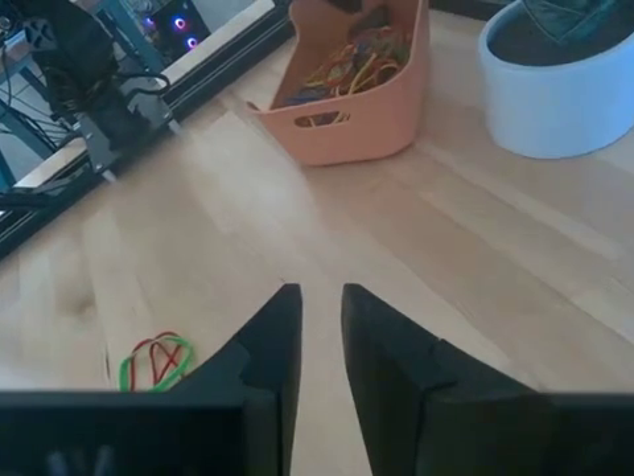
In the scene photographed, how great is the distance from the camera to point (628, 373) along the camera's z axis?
0.727 feet

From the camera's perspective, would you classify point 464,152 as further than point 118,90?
No

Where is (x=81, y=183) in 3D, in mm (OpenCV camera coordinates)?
(-310, -72, 539)

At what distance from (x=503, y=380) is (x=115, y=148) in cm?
56.3

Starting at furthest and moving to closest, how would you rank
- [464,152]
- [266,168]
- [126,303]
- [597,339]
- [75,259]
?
[75,259]
[266,168]
[126,303]
[464,152]
[597,339]

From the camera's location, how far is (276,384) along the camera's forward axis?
61 millimetres

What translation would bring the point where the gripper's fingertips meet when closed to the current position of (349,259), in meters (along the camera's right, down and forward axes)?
(0.022, -0.002, 0.215)

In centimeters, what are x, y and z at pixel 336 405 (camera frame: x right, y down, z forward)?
(1.1, 10.2, 26.4)

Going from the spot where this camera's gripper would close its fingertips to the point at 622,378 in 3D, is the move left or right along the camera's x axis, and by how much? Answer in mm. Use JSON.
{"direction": "right", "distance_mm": 147}

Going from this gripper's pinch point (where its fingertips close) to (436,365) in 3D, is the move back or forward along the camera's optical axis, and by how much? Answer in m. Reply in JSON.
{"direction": "back", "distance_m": 0.042}

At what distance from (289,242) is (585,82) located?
0.224 meters

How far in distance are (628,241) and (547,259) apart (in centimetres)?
4.2

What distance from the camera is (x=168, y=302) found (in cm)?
37.1

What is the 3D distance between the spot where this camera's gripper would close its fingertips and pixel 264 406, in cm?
5.9

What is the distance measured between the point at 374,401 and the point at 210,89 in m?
0.555

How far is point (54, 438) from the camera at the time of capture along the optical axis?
3.3 cm

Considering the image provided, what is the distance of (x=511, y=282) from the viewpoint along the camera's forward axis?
10.63 inches

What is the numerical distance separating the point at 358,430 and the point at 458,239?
0.141 m

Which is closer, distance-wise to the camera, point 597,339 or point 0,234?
point 597,339

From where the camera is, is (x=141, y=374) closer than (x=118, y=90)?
Yes

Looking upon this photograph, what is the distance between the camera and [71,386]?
35.4 cm

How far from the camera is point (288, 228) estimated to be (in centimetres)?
37.0

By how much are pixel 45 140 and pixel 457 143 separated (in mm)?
1794

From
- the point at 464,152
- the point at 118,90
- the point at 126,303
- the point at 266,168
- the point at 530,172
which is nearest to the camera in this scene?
the point at 530,172

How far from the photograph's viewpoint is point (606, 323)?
238 mm

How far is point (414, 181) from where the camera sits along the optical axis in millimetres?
347

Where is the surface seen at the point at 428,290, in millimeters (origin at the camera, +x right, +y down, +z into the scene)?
(72, 34, 287)
